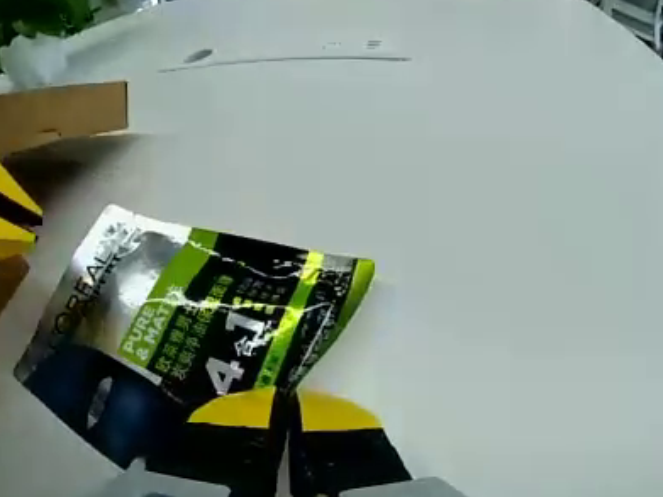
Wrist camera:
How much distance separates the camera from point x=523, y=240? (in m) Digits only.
0.158
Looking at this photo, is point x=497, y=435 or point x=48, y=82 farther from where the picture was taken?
point x=48, y=82
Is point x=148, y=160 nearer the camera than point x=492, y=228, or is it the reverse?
point x=492, y=228
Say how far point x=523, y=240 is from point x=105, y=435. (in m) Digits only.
0.206
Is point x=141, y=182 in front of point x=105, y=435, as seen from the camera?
Nope.
